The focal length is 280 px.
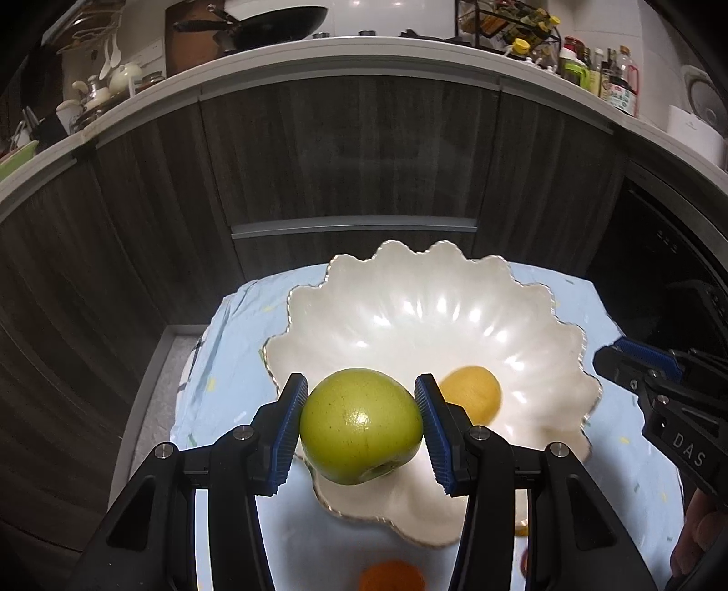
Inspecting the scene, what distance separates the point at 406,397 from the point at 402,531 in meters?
0.097

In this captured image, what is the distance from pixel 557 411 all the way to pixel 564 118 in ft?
1.992

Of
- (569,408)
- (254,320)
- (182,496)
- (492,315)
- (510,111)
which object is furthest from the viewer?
(510,111)

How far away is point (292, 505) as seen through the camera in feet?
0.575

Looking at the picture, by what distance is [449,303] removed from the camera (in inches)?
11.87

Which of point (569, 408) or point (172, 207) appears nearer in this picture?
point (569, 408)

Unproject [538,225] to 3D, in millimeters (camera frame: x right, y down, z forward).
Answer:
(453, -217, 591)

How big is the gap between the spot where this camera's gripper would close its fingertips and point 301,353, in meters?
0.112

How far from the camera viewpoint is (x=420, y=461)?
199 millimetres

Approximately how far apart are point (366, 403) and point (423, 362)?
189 mm

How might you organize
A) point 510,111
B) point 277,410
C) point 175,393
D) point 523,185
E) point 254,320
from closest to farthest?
1. point 277,410
2. point 254,320
3. point 510,111
4. point 523,185
5. point 175,393

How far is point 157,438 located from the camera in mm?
625

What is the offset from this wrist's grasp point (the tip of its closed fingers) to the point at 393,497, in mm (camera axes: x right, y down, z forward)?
(24, 102, 39)

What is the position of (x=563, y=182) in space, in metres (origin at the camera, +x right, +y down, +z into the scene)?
(0.491, -0.309, 0.495)

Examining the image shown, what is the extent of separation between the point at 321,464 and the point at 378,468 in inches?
0.78

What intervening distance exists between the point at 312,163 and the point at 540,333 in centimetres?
49.3

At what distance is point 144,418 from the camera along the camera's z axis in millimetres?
651

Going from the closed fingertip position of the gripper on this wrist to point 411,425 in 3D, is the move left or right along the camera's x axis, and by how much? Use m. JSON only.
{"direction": "right", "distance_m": 0.018}

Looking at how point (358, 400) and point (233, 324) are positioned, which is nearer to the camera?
point (358, 400)

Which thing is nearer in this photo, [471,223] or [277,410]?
[277,410]

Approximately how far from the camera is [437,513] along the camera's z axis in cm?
15.2

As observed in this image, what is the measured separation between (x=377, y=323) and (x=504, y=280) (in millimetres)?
149

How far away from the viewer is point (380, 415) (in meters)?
0.089

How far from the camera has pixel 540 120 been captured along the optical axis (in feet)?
1.304

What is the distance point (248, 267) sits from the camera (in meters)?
0.674

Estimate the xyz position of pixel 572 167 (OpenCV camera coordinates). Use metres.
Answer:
(0.506, -0.340, 0.461)

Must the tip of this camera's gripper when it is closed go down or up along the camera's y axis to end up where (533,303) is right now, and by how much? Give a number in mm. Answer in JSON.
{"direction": "up", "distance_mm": 41}
